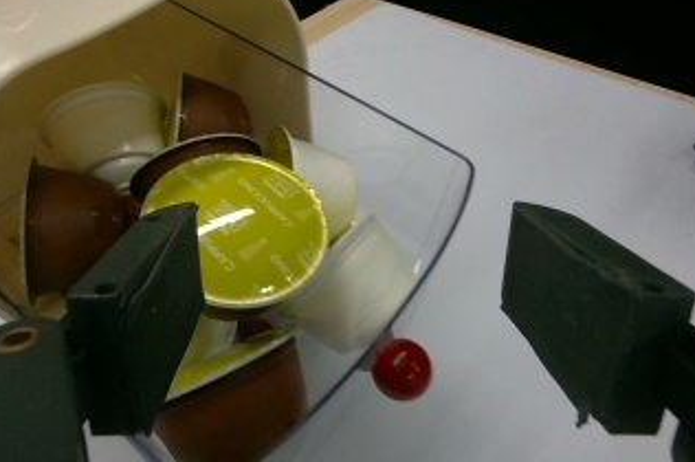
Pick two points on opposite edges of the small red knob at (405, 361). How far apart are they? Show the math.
True size: about 1.7 cm
Edge pixels: (379, 388), (421, 346)
Apparent size = sqrt((421 - 379)^2 + (388 - 346)^2) = 59 px
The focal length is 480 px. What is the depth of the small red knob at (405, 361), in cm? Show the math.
Depth = focal length * true size / apparent size = 480 * 1.7 / 59 = 13.8 cm
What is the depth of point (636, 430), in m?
0.07
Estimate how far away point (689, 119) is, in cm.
38.7
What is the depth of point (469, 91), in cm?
43.8
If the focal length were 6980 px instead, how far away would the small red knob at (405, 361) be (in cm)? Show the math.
Depth = focal length * true size / apparent size = 6980 * 1.7 / 59 = 201.1 cm
